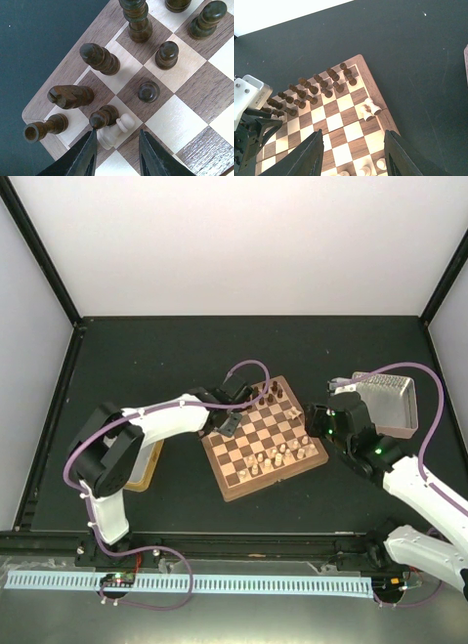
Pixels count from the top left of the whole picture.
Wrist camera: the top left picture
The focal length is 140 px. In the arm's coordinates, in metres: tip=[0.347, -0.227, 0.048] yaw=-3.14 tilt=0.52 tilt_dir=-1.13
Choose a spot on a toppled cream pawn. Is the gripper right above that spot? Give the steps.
Toppled cream pawn: pixel (109, 135)
Going straight down, the gripper lands at: (120, 135)
Gap right in the picture ≈ -0.008 m
Gap up in the picture ≈ -0.001 m
Picture right, in the arm's axes = (cos(yaw), sin(yaw)) = (cos(-3.14), sin(-3.14)) = (-1.000, -0.002)
Picture up, in the arm's axes = (-sin(yaw), cos(yaw)) = (0.002, -1.000)
Move = gap right × picture right + gap up × picture up = -0.008 × (-1.000, -0.002) + (-0.001) × (0.002, -1.000) = (0.008, 0.001) m
Target = tip + move = (0.347, -0.227) + (0.008, 0.001) = (0.355, -0.226) m
Length of the move = √(0.008² + 0.001²) = 0.008 m
Lined up (within 0.02 m)? 0.008 < 0.02, so yes
